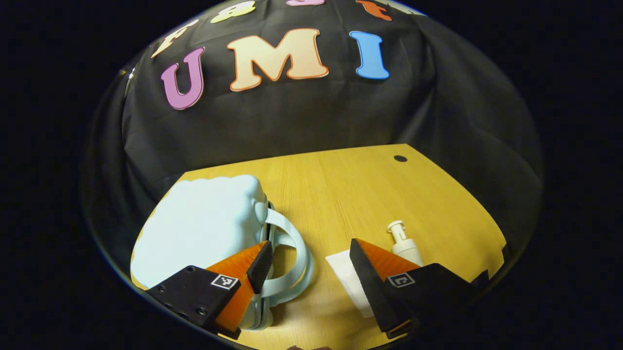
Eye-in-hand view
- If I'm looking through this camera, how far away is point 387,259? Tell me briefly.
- It's roughly 95 mm from the lens.
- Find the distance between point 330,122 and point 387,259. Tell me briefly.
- Roughly 572 mm.
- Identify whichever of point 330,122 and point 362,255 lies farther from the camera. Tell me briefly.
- Point 330,122.
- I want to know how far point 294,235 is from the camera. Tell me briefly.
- Approximately 205 mm.
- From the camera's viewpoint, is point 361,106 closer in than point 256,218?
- no
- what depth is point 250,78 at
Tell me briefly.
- Roughly 416 mm.
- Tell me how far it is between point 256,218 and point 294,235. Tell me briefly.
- My estimate is 59 mm.
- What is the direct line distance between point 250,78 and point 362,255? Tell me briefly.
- approx 622 mm
